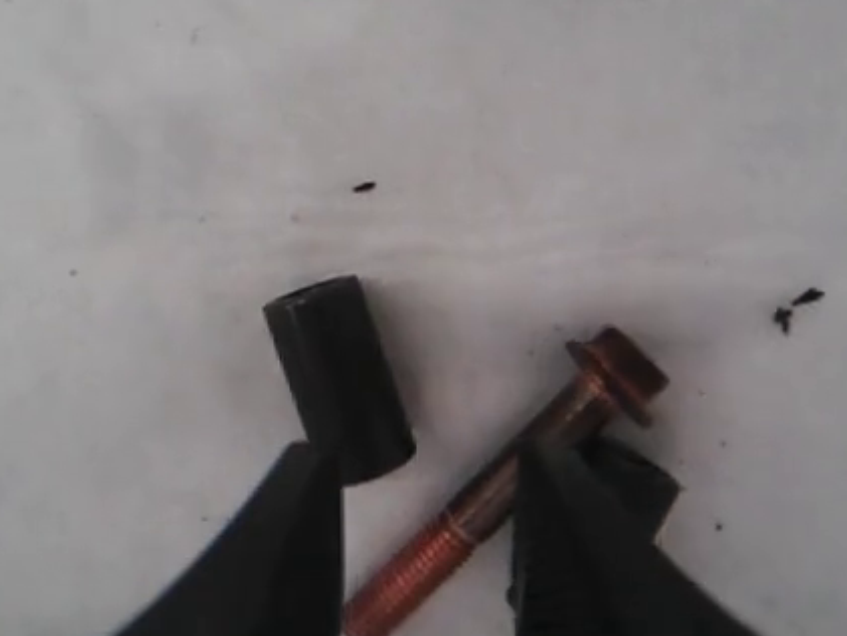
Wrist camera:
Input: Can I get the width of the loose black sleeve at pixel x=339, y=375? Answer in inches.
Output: 0.7 in
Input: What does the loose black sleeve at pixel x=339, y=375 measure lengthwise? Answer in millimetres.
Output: 33 mm
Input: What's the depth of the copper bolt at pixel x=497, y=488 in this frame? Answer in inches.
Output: 6.7 in
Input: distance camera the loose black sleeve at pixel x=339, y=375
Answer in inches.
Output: 6.3 in
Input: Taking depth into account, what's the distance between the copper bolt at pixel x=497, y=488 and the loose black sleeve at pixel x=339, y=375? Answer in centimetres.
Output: 3.5 cm
